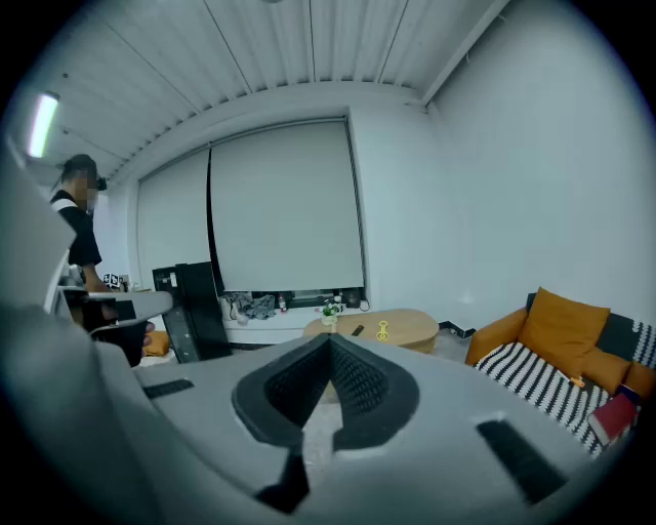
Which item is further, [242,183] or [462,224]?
[242,183]

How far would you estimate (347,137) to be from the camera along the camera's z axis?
1.475 m

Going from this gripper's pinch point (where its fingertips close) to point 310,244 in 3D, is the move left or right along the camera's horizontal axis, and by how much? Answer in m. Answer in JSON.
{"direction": "left", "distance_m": 0.188}

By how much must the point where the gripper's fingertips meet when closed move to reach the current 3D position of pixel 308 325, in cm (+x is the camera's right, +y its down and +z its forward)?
(-16.3, 49.8, 108.5)

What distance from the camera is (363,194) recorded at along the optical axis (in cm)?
136.0

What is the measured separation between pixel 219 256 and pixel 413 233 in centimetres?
216.0

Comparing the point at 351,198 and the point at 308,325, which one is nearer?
the point at 308,325

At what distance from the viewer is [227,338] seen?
4.295 feet

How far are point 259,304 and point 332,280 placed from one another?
827 mm

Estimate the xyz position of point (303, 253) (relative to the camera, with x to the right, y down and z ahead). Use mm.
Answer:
(-261, -42, 1594)

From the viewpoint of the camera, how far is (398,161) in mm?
1319

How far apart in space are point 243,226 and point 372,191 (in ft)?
4.637

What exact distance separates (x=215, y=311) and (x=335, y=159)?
1961 mm

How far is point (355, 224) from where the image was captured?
1.546 metres

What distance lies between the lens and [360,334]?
0.989 m

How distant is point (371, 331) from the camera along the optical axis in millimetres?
1004

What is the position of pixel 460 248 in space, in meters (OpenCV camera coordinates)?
(1.417, -0.098, 1.373)

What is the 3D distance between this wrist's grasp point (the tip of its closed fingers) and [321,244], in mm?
1484

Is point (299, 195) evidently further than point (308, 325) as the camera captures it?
Yes

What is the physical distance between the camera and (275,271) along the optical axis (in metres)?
1.631

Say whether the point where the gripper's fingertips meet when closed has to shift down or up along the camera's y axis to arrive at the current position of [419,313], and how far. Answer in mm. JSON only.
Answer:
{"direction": "down", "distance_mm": 410}

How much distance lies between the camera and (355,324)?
3.720 ft

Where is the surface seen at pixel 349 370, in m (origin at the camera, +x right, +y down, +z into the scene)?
(0.012, 0.068, 0.080)

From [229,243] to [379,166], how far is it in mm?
1825

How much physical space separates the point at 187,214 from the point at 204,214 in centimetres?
31.9
